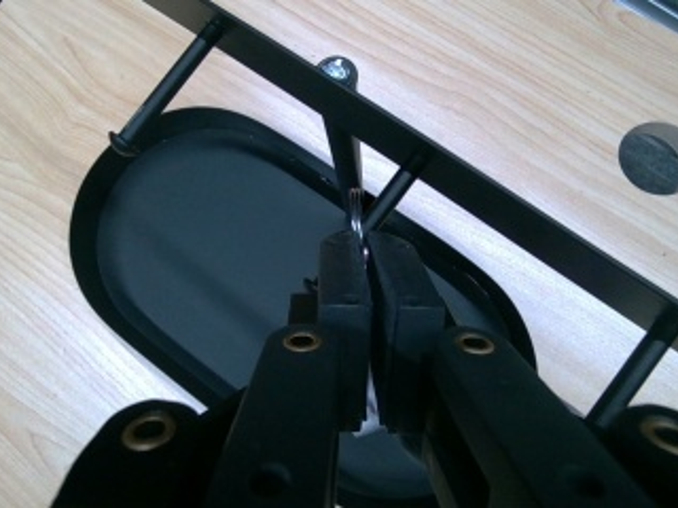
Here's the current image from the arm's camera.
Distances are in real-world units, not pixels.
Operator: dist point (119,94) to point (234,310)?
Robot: Straight line: 0.18 m.
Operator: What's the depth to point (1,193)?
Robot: 0.31 m.
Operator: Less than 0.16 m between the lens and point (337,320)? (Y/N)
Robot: Y
